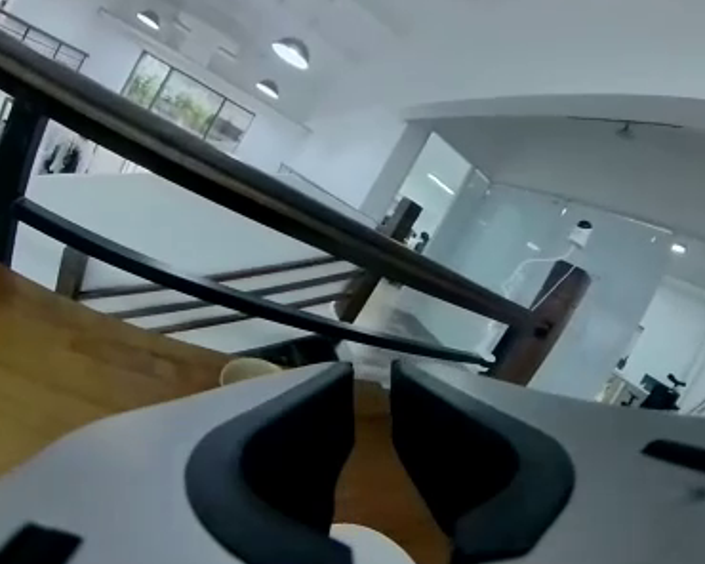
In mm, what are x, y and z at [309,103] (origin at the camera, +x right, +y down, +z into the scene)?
(-886, -3416, 4889)

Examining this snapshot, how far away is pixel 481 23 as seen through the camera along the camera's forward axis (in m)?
1.959

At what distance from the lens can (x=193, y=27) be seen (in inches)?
146.62

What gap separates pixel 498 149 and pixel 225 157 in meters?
4.387

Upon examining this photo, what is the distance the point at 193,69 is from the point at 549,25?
5840 millimetres

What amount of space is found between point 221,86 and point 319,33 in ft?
7.409

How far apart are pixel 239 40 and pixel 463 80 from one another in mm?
4860

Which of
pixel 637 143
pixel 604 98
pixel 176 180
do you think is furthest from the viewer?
pixel 637 143

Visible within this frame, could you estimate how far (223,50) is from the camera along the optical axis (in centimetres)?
418.3

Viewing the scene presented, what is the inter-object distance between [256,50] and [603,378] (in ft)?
24.250

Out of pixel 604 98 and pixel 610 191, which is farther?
pixel 610 191

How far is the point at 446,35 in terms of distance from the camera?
2391 mm

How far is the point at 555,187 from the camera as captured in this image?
9.983 ft

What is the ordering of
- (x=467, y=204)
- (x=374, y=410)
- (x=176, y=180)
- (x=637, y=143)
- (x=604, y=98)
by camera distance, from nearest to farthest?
(x=176, y=180)
(x=374, y=410)
(x=604, y=98)
(x=637, y=143)
(x=467, y=204)

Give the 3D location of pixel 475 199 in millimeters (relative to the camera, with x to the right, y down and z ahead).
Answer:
(1925, -1256, 4130)

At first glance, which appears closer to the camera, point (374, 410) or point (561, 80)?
point (374, 410)

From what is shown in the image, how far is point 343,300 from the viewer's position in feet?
8.479

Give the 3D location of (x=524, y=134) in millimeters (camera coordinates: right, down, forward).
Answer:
(2391, -1969, 3229)

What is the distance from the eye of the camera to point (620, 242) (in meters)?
2.475

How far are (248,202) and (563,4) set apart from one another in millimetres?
2705

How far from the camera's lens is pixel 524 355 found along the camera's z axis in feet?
3.996

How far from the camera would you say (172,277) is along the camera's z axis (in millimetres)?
477

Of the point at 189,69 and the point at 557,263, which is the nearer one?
the point at 557,263
